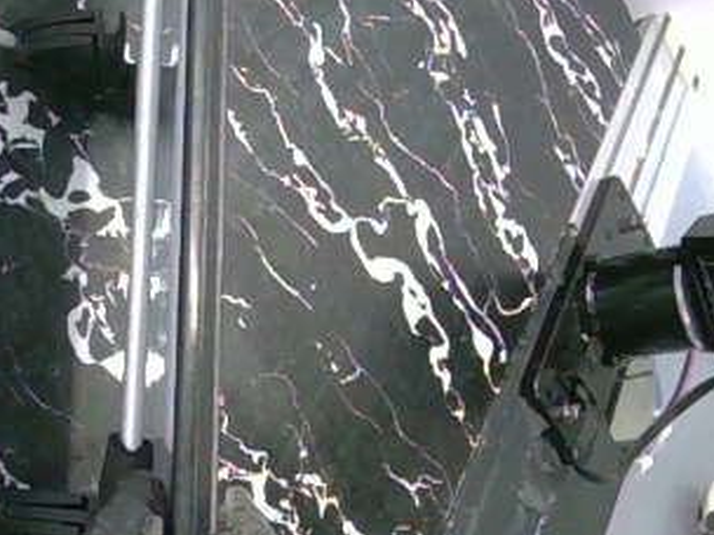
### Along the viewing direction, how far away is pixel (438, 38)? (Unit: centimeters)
Estimated at 56.9 cm.

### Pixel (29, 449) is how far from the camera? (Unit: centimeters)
Maybe 31.6 cm.

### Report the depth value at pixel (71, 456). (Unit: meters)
0.329 m, roughly.

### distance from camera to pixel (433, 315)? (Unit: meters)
The camera is 0.514 m from pixel (433, 315).

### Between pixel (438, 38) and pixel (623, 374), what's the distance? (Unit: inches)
roughly 9.4 in

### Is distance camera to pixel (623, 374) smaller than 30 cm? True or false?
False

